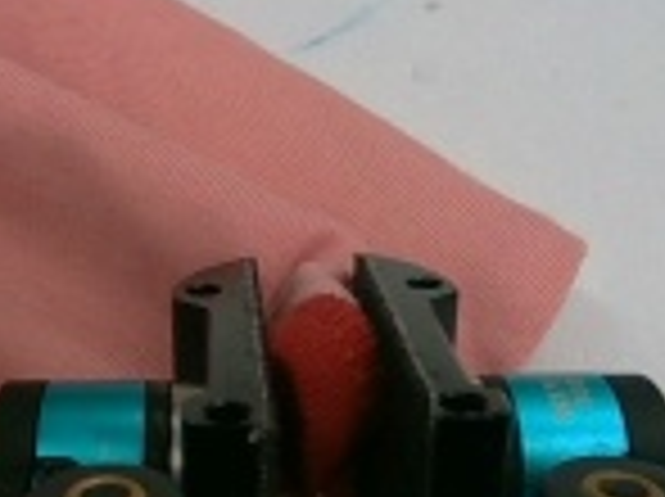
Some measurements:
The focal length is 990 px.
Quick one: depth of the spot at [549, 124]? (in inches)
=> The depth is 6.7 in.
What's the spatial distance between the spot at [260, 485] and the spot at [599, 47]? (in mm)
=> Estimated: 125 mm.
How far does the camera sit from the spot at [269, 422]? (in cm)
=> That's 7.9 cm.
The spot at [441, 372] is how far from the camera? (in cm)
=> Roughly 8.2 cm.
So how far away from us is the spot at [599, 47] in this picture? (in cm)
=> It's roughly 17.9 cm from the lens.
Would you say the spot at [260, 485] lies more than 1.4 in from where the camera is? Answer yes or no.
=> Yes
